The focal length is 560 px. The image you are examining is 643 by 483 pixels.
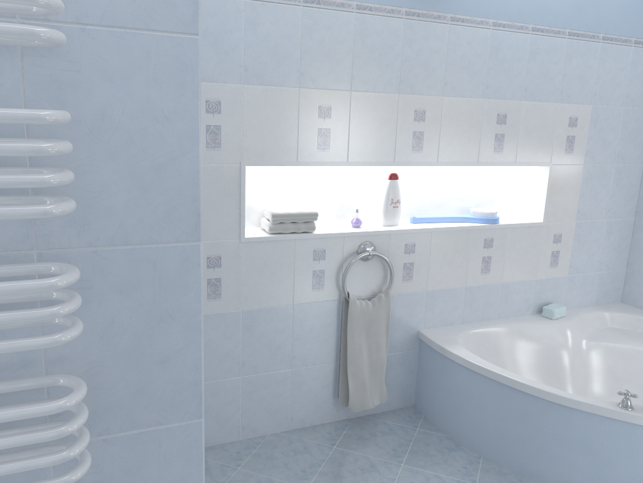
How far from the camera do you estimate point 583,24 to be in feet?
9.82

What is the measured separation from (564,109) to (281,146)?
166 centimetres

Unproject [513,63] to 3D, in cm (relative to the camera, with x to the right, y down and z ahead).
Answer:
(99, -92, 287)

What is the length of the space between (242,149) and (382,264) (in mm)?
923

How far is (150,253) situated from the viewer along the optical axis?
0.92 m

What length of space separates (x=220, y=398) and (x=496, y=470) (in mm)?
1314

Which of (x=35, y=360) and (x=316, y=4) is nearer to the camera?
(x=35, y=360)

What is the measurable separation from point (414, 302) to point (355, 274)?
1.34ft

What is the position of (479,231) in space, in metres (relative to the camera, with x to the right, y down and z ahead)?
(0.86, -0.06, 3.02)

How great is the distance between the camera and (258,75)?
2.36 meters

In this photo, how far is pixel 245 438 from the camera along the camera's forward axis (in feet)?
8.91

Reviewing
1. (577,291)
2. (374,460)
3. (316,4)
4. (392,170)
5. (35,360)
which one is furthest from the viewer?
(577,291)

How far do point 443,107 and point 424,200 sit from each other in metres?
0.54

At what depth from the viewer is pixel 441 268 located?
2.97m

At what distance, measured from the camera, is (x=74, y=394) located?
2.65 feet

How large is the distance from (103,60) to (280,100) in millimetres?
1631

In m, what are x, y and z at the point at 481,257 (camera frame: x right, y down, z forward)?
(0.88, 0.09, 3.06)

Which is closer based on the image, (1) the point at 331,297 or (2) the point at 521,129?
(1) the point at 331,297

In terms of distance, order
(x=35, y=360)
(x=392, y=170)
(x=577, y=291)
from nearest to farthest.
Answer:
(x=35, y=360), (x=392, y=170), (x=577, y=291)

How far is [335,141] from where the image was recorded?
8.42 ft

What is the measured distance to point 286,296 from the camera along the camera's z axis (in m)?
2.64

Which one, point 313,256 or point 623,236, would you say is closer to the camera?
point 313,256

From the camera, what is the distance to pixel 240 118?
2.37 m
